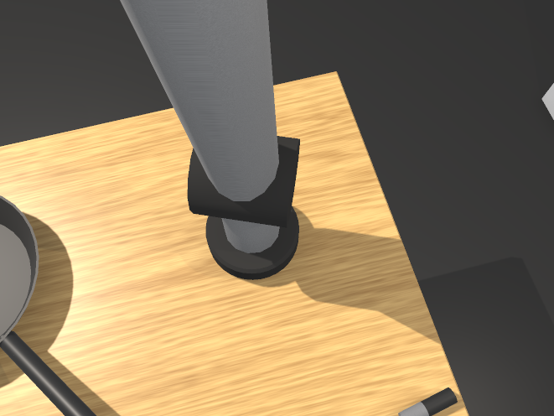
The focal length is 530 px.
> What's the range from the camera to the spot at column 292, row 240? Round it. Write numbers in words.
Sixty-five centimetres
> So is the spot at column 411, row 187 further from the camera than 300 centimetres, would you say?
Nope
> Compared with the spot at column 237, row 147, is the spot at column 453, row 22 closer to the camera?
Nope
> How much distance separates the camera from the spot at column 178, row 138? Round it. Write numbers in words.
Seventy-five centimetres
